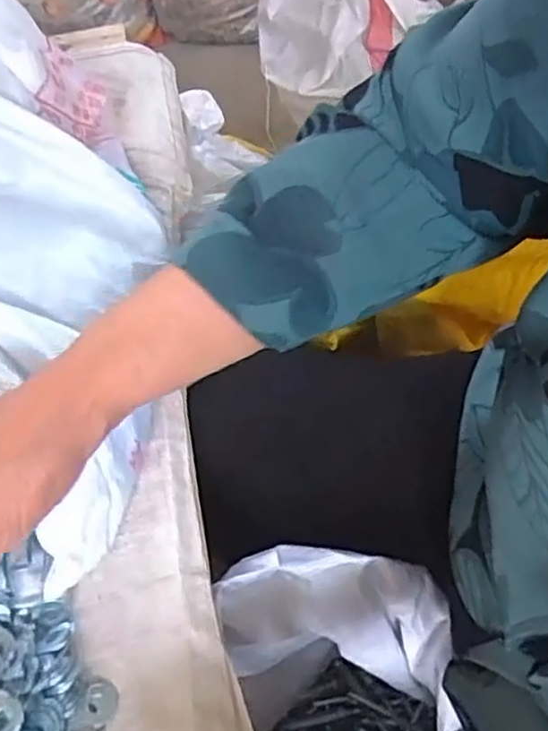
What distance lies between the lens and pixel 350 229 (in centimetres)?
33.5

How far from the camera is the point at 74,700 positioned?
0.362 m

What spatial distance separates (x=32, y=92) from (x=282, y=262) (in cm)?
27.4

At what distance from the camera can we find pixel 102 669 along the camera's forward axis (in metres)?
0.372

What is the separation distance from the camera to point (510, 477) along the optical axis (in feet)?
0.973

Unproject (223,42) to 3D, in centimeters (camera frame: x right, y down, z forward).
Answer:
(-12.4, -78.8, 159.6)

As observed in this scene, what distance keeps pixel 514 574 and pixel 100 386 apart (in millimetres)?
201

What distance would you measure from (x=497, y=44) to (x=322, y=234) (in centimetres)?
12.0

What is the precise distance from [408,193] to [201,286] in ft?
0.372

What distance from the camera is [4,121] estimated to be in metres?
0.460

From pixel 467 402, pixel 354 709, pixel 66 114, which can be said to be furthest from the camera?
pixel 354 709

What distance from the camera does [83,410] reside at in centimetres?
31.4

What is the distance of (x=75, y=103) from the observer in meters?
0.527

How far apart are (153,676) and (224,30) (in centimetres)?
152.5

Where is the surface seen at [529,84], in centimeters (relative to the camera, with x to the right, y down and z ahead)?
(10.0, -11.0, 24.8)

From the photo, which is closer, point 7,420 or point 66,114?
point 7,420

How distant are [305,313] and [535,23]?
0.173 meters

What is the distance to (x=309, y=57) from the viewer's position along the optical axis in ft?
2.873

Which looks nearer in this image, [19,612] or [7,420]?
[7,420]

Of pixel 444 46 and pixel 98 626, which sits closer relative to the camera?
pixel 444 46

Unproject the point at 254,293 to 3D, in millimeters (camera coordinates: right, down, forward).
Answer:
(-9, -36, 333)

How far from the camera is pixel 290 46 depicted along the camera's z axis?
0.881m

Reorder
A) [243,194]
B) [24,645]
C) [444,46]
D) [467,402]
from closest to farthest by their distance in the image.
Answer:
[444,46] < [243,194] < [24,645] < [467,402]
